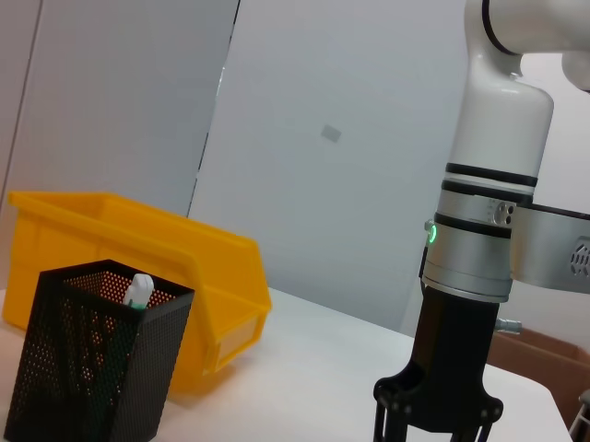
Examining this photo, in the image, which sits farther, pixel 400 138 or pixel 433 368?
pixel 400 138

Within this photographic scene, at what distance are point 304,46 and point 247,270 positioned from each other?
486 millimetres

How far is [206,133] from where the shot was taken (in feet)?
3.063

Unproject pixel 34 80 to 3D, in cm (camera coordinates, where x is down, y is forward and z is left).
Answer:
(-14.0, 55.3, 24.8)

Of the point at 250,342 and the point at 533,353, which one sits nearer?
the point at 250,342

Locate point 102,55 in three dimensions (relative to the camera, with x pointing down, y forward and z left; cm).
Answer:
(-18.9, 63.5, 20.8)

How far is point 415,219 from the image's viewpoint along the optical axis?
0.937 meters

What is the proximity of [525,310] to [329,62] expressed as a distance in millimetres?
2159

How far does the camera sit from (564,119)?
97.26 inches

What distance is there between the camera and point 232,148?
938 mm

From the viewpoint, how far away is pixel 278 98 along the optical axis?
924 mm

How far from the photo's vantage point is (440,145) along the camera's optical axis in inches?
36.22

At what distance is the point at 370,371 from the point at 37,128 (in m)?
0.440

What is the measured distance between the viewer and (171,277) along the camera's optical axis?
45.0 centimetres

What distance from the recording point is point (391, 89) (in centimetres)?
91.1

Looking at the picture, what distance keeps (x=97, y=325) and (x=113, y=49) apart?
42.3 cm

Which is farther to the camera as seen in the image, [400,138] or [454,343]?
[400,138]

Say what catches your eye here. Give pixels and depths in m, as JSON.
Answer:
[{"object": "pen holder", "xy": [92, 360], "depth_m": 0.330}]
